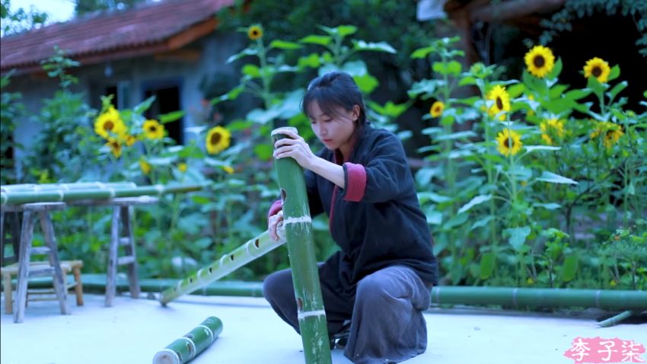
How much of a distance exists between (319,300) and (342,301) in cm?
46

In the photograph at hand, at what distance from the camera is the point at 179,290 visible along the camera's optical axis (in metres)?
4.21

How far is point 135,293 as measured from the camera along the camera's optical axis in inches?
198

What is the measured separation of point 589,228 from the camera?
4348 millimetres

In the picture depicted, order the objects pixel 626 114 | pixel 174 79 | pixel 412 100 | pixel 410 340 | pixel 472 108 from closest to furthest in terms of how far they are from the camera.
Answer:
pixel 410 340
pixel 626 114
pixel 472 108
pixel 412 100
pixel 174 79

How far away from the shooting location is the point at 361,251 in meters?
3.02

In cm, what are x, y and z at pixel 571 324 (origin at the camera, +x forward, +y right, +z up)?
(363, 115, -66)

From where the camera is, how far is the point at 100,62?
29.3ft

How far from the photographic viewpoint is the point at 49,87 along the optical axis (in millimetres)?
6371

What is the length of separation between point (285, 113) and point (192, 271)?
1.37 m

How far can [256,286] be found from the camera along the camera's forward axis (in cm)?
480

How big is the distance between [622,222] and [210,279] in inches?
87.7

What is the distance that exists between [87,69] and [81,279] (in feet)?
13.0

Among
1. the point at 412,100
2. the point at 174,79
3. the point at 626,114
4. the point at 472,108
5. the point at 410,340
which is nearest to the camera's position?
the point at 410,340

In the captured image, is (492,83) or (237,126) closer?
(492,83)

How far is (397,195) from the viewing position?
112 inches

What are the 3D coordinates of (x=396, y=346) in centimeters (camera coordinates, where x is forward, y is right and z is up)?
(289, 27, -61)

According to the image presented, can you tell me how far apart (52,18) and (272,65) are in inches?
179

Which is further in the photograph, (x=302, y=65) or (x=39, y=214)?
(x=302, y=65)

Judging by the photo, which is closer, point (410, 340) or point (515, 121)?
point (410, 340)

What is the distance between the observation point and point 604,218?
4.41 meters

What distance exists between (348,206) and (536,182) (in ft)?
6.20

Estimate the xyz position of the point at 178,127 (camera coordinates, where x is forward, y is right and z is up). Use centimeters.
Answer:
(973, -181, 68)
